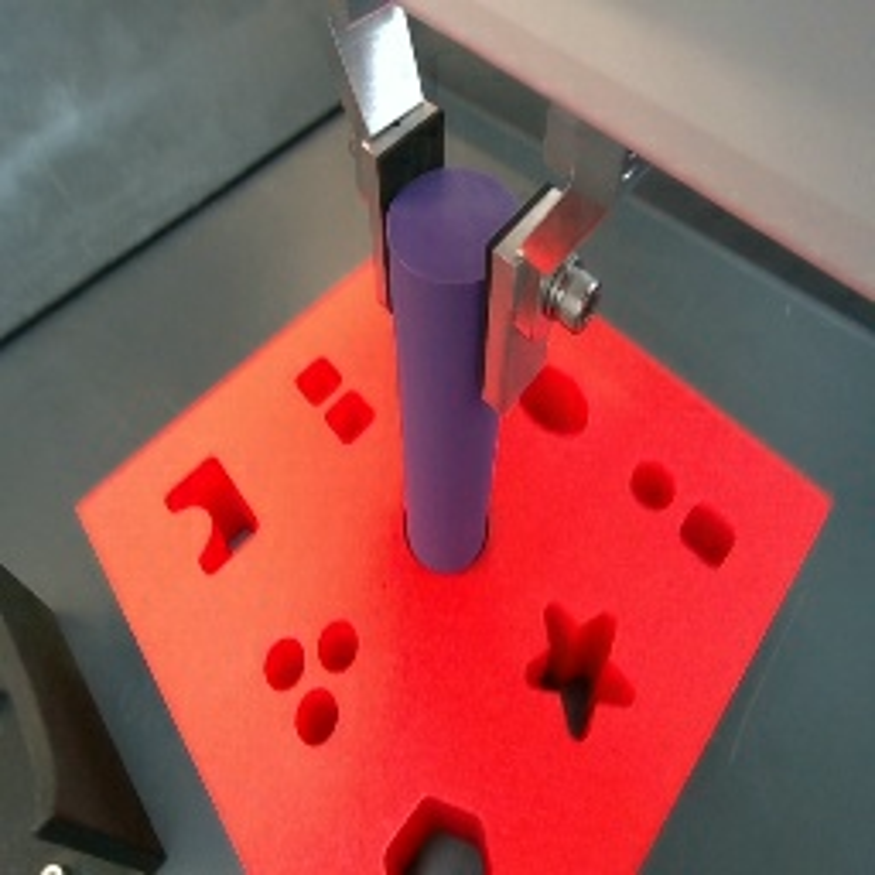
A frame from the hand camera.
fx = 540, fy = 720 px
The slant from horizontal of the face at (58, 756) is 90°.
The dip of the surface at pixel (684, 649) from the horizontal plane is 1°.
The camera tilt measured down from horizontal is 52°.
